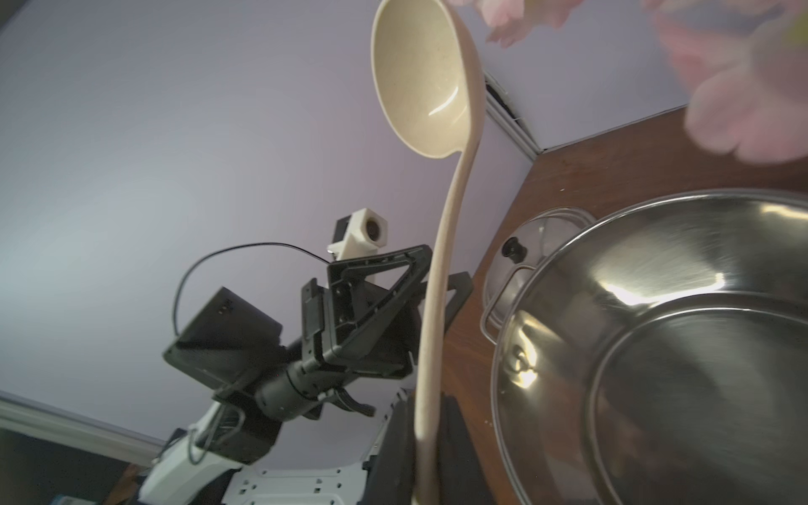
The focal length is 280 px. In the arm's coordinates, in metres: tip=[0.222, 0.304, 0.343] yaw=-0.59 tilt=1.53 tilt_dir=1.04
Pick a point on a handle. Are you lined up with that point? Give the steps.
Handle: pixel (436, 333)
Where the gripper would land, going straight down: below the picture
Gap right in the picture ≈ 0.022 m
Gap up in the picture ≈ 0.012 m
Picture right, in the arm's axes = (cos(yaw), sin(yaw)) = (cos(-0.59), sin(-0.59)) = (0.831, -0.556)
Picture up, in the arm's axes = (-sin(yaw), cos(yaw)) = (0.556, 0.831)
Move = gap right × picture right + gap up × picture up = 0.022 × (0.831, -0.556) + 0.012 × (0.556, 0.831) = (0.025, -0.002) m
Goal = tip + move = (0.222, 0.304) + (0.025, -0.002) = (0.247, 0.302) m
Distance to move = √(0.025² + (-0.002)²) = 0.025 m
Lined up (within 0.02 m)? 0.025 ≥ 0.02, so no
